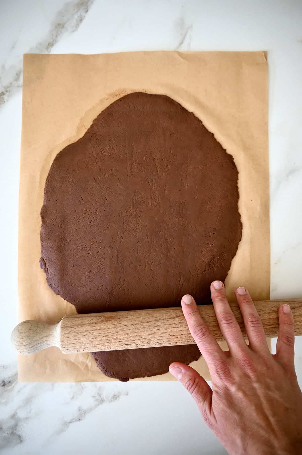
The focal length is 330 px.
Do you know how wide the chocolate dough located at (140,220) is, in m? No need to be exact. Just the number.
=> 0.24
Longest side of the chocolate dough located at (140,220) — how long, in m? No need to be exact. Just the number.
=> 0.35
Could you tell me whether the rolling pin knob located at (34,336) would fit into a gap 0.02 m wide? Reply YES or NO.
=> NO
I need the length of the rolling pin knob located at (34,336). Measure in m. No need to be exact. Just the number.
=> 0.06
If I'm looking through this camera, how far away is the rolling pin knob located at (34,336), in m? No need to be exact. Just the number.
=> 0.37
